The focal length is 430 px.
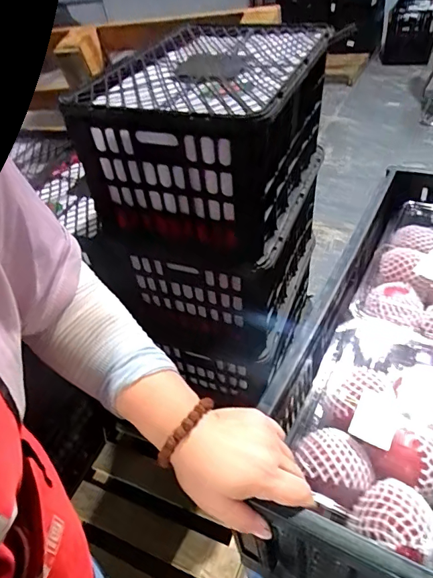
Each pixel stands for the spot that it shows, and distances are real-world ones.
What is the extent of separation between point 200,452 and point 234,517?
0.058m

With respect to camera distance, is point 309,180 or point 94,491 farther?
point 94,491

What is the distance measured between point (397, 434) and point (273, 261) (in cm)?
38.0

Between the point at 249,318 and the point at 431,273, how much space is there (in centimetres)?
34.3

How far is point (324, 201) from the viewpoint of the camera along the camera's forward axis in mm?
2206

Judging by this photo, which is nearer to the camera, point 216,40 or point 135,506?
point 216,40

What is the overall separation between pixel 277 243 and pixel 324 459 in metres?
0.439

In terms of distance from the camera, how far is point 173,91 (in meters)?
0.691

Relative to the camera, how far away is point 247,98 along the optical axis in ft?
2.087

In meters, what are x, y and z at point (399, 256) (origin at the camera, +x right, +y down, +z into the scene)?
(0.271, -0.048, 0.640)

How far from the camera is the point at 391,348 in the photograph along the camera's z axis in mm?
544

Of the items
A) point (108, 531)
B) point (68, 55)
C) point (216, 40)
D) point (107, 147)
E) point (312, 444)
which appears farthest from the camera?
point (108, 531)

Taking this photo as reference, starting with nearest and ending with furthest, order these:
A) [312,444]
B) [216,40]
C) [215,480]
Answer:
[215,480], [312,444], [216,40]

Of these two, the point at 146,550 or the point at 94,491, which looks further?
the point at 94,491

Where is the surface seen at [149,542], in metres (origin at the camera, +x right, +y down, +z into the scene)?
(-0.187, 0.703, 1.197)

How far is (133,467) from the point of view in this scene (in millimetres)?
1335

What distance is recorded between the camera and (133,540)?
47.35 inches

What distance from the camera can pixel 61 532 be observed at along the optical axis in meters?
0.573

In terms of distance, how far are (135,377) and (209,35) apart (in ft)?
2.630

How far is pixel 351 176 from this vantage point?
2555 mm

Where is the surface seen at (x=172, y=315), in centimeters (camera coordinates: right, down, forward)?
(-9.8, 5.9, 96.6)

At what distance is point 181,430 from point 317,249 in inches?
72.47

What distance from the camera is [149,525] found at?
4.023 feet
